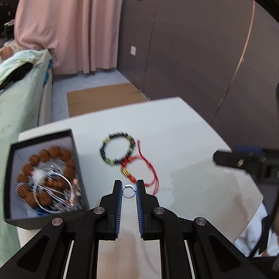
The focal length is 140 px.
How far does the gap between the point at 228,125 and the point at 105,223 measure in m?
0.695

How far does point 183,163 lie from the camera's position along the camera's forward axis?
0.751 ft

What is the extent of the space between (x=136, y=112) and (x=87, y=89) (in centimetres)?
108.6

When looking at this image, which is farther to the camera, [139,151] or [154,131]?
[154,131]

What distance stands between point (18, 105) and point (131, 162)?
0.396 meters

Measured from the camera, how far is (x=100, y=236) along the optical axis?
0.055 m

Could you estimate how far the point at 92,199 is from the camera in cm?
16.4

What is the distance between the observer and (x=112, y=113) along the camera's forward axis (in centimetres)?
29.1

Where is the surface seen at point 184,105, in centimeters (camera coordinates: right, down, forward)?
(12.4, -9.4, 35.6)

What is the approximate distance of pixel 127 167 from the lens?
0.683 ft

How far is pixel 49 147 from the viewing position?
16.6 cm

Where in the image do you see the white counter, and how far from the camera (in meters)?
(182, 138), 0.269 meters

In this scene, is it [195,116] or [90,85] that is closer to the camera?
[195,116]

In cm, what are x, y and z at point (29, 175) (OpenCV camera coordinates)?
(-14.3, 4.5, 13.1)

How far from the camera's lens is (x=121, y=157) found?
0.220 metres

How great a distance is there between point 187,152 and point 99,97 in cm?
104.5

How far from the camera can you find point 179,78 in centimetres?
77.9

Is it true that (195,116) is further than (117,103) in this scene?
No
